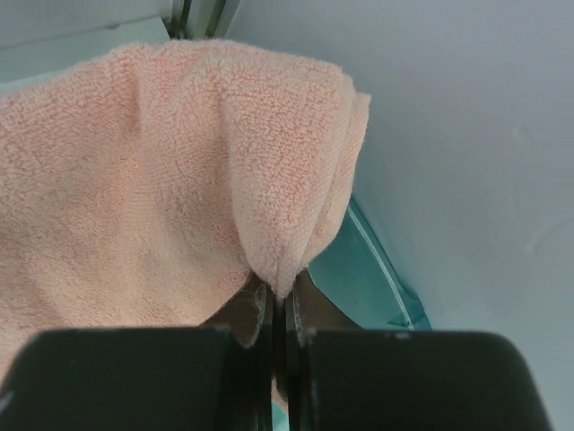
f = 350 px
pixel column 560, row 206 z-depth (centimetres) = 11.5
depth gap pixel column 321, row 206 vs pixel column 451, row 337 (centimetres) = 8.9
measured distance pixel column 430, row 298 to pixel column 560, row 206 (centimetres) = 9.3
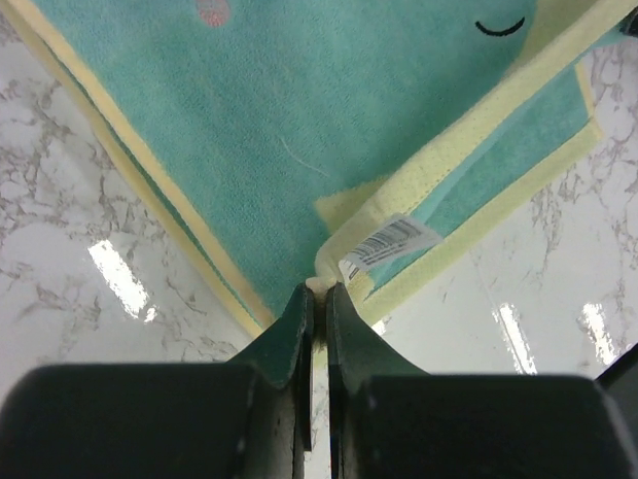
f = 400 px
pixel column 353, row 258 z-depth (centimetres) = 15.5
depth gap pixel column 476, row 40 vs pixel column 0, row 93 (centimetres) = 5.3
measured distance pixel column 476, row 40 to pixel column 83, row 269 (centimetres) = 22.0
